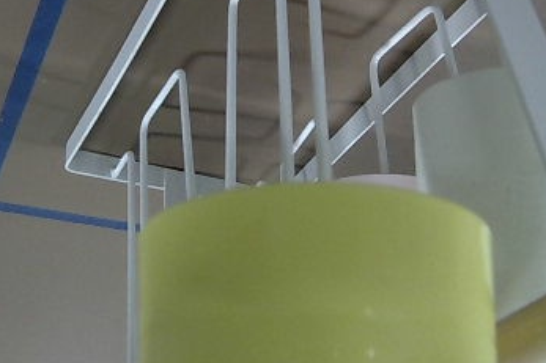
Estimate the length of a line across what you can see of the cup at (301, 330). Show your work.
Actual size ≈ 5.7 cm
Opposite edges: (142, 330), (493, 330)
Size in the image = 493 − 142 = 351 px
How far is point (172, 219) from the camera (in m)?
0.118
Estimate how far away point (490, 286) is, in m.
0.123
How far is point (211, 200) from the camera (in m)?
0.112
